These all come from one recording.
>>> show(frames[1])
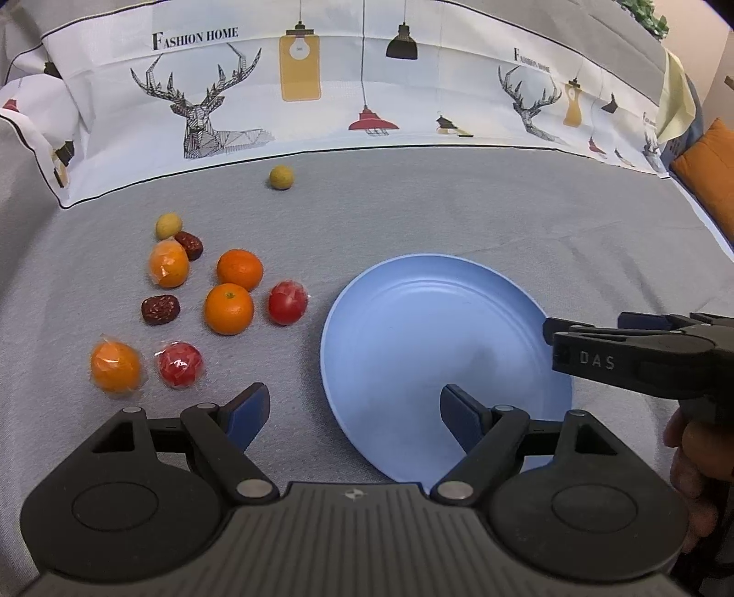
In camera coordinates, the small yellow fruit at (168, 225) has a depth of 11 inches.
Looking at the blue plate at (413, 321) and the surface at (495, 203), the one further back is the surface at (495, 203).
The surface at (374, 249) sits 13 inches from the camera.
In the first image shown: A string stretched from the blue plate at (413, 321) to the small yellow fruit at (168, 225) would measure 9 inches.
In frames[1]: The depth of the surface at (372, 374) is 9 inches.
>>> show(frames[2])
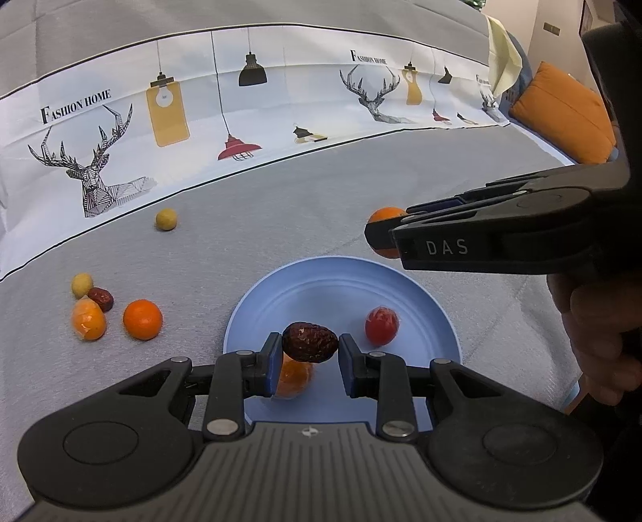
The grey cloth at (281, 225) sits 14 inches from the camera.
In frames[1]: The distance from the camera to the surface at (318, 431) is 8 inches.
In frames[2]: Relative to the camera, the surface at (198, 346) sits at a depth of 10 inches.
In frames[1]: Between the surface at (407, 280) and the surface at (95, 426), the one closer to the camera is the surface at (95, 426).
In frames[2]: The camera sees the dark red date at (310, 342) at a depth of 6 inches.
